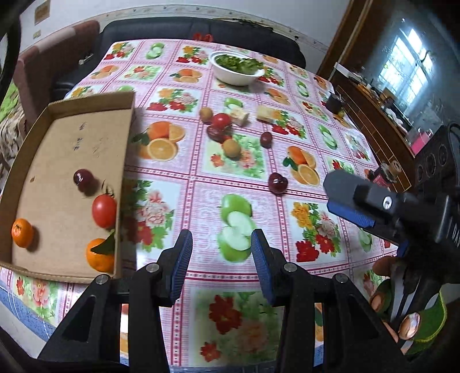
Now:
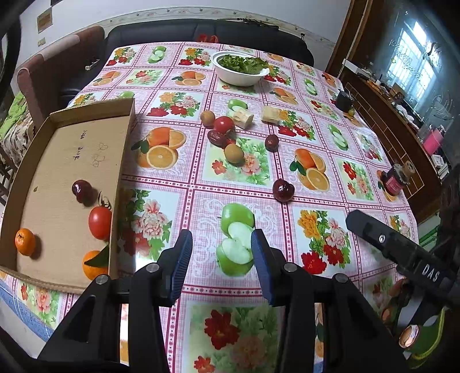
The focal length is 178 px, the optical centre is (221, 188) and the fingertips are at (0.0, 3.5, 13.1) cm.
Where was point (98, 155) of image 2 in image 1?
[99, 146]
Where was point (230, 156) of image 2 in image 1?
[227, 150]
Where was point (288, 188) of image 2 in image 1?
[283, 181]
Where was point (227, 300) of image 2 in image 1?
[229, 285]
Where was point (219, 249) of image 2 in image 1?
[220, 236]
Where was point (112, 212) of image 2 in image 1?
[118, 200]
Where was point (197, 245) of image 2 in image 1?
[198, 232]
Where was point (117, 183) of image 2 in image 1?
[121, 173]
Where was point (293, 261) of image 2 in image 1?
[288, 249]
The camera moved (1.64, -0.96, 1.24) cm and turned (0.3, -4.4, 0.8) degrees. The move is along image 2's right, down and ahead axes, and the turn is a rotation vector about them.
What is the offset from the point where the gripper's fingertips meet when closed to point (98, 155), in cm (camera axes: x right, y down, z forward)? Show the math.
Match in image 1: (99, 146)
Lens distortion: large, but it mostly cancels out here
Corrected for the turn = (99, 146) rotated by (-0.3, 4.4, -0.8) degrees = (118, 150)
Disparity in x = 118 - 98 = 20 px
Pixels from centre = 118 - 221 = -103 px
Depth = (focal length · move right - pixels from centre · move ahead) / disparity = (178 · 1.64 - (-103) · 1.24) / 20 = (291.92 - (-127.72)) / 20 = 419.64 / 20 = 21.0 cm
Right of the camera ≈ -17.8 cm
Down from the camera ≈ -4.8 cm
Offset = (right, down, depth) - fingertips = (-17.8, -4.8, 21.0) - (0.0, 3.5, 13.1) = (-17.8, -8.3, 7.9) cm
Between the fingers? no
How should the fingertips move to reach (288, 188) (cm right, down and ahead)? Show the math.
Match in image 1: (283, 181)
Lens distortion: too large to triangulate
Depth ≈ 21.1 cm
Right of the camera ≈ 8.4 cm
Down from the camera ≈ 0.0 cm
Offset = (right, down, depth) - fingertips = (8.4, 0.0, 21.1) - (0.0, 3.5, 13.1) = (8.4, -3.5, 8.0) cm
Between the fingers? no
